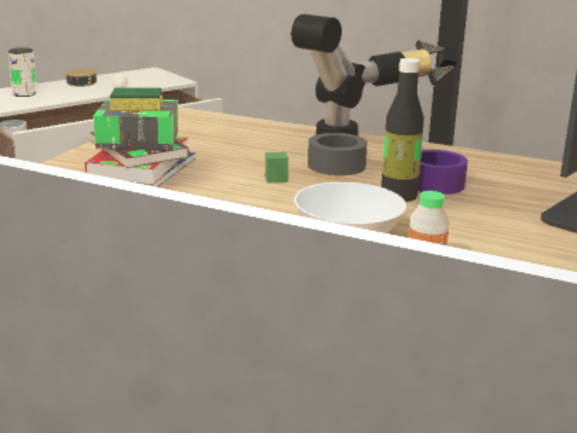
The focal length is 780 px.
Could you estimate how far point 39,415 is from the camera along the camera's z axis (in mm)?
956

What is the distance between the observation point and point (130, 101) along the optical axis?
134.4 cm

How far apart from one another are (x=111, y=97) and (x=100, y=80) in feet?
2.967

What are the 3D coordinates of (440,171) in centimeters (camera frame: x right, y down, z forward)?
(25.2, -7.7, 134.3)

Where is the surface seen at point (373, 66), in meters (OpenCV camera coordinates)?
(0.197, -0.353, 1.846)

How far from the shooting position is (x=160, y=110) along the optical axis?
1.360m

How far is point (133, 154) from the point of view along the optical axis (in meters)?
1.324

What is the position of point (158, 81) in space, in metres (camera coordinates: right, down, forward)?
(-0.370, -0.384, 2.190)

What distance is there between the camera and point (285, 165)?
1.377 m

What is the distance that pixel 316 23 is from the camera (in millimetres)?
1445

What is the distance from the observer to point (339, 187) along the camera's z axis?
4.093ft

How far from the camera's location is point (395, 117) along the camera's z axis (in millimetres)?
1274

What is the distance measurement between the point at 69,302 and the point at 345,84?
84.9 centimetres

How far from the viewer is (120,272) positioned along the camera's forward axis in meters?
0.818
